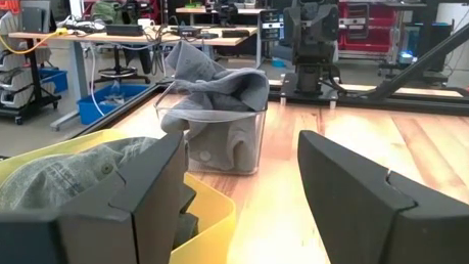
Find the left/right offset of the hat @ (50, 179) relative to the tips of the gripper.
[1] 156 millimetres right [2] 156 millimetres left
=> 2
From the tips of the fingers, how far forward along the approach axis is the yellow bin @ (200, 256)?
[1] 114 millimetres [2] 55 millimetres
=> 1
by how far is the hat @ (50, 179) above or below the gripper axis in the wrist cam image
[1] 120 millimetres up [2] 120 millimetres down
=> 2
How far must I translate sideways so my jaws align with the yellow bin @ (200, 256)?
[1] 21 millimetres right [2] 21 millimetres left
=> 2
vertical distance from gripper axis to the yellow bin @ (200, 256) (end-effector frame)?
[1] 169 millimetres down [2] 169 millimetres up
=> 1
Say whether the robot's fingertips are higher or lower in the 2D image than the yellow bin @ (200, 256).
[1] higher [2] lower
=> 1
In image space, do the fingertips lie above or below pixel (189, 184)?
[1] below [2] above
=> 2
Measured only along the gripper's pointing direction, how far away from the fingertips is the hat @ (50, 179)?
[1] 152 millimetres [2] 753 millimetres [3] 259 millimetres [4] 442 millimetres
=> 1
